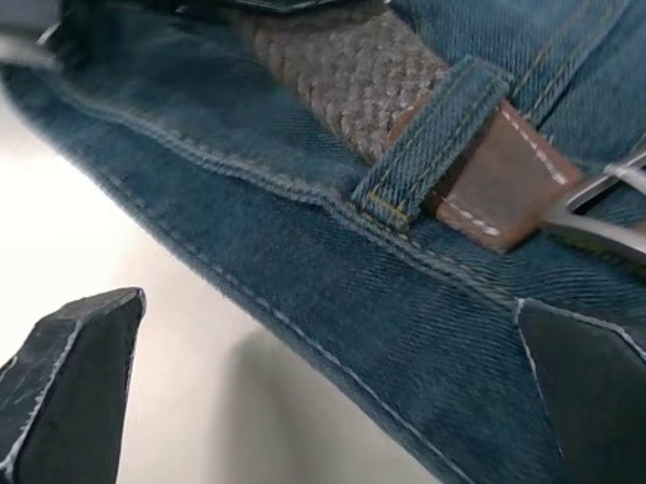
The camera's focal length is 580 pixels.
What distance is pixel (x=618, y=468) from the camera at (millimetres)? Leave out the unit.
78
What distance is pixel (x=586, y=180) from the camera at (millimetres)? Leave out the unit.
118
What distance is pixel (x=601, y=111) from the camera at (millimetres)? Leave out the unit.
127
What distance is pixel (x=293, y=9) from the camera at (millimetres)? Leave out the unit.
128
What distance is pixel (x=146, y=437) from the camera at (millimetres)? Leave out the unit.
112
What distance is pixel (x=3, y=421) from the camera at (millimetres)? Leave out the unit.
61
